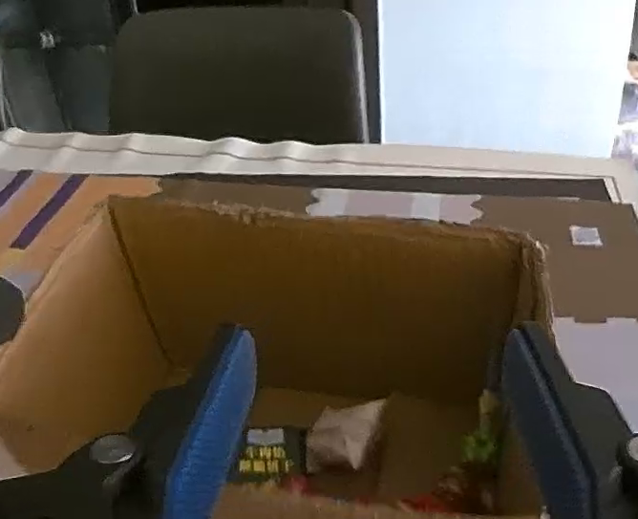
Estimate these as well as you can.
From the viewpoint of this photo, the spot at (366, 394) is 36.9 cm away.
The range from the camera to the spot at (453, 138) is 142.7 cm.
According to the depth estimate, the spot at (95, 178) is 63.3 cm from the camera.
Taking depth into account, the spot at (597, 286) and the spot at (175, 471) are 43.2 cm apart.
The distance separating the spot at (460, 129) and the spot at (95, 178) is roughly 101.1 cm.
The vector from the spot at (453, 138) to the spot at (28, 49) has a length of 142.5 cm.
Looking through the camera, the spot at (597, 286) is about 43.8 cm away.
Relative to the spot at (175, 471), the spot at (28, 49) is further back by 165.3 cm.
